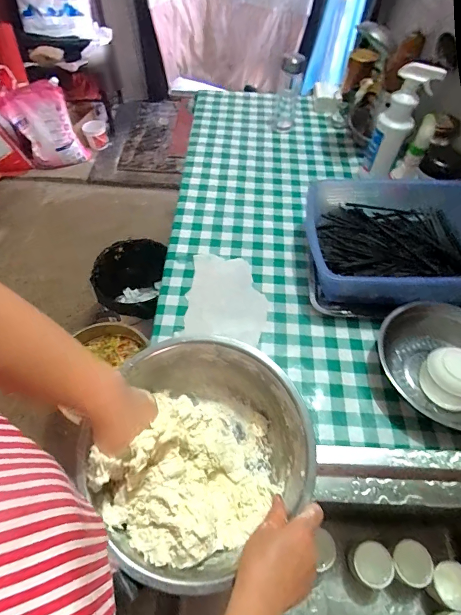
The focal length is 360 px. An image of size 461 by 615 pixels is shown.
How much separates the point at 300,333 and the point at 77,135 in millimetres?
2098

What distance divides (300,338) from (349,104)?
33.47 inches

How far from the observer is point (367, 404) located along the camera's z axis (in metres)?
0.64

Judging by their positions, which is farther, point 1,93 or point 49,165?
point 49,165

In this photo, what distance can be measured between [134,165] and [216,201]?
1.46 meters

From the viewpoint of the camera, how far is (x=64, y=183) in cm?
212.0

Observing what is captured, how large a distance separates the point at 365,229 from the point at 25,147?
79.72 inches

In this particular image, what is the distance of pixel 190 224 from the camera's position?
89.1cm

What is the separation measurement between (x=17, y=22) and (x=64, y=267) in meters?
1.45

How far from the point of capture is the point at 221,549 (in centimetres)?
45.4

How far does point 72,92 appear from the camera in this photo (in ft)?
7.55

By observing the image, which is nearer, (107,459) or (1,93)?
(107,459)

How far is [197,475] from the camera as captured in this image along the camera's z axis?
47.5 centimetres

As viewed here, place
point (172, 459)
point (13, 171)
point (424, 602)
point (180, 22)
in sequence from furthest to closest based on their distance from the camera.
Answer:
point (180, 22) > point (13, 171) > point (424, 602) > point (172, 459)

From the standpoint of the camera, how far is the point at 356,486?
0.53 m

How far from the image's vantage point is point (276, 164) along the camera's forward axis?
1.05 meters

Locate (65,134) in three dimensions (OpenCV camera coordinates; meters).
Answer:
(-0.903, -0.949, 1.980)

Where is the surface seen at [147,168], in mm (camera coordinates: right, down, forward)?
(-498, -835, 2178)

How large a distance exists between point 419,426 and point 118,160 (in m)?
2.13

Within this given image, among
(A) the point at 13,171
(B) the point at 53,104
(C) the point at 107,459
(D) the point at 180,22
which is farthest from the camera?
(D) the point at 180,22

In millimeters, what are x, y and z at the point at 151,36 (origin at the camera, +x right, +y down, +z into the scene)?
(-516, -1767, 2356)

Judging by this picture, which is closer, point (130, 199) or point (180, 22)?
point (130, 199)

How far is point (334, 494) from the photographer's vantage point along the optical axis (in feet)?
1.71
